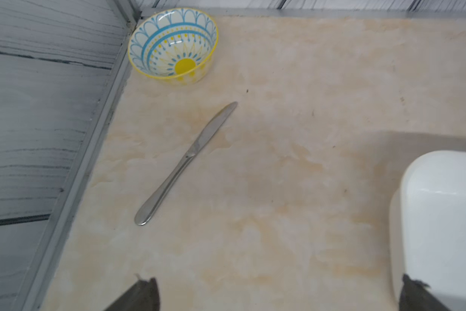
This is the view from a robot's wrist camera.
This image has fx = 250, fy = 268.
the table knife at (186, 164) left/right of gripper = left
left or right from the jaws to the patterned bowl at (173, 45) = left
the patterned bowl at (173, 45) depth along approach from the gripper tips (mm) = 355
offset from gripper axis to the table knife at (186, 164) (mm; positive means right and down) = (-101, 74)
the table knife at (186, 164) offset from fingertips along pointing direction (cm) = 20.7
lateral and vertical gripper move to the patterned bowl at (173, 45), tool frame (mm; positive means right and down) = (-147, -39)
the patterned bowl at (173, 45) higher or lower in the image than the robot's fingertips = higher
